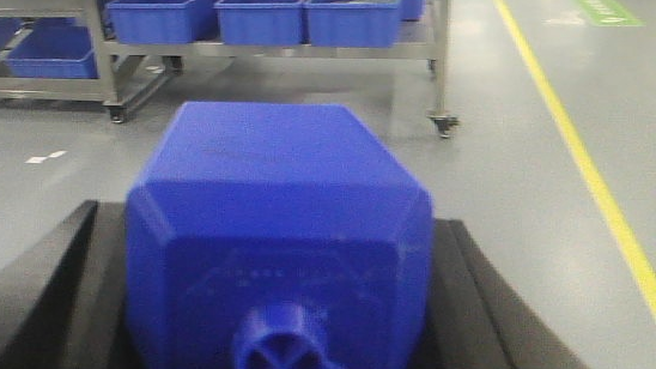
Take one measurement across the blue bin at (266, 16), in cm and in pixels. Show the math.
True size ≈ 33.3 cm
Endpoints: (218, 16), (303, 16)
Size in pixels = 303 - 218 = 85 px
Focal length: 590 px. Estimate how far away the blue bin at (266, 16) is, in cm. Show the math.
Depth = focal length * true size / size in pixels = 590 * 33.3 / 85 = 231.1 cm
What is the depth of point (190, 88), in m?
2.990
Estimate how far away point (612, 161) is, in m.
2.044
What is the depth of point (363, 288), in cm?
7.9
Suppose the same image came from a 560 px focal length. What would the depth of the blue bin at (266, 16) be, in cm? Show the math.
Depth = focal length * true size / size in pixels = 560 * 33.3 / 85 = 219.4 cm
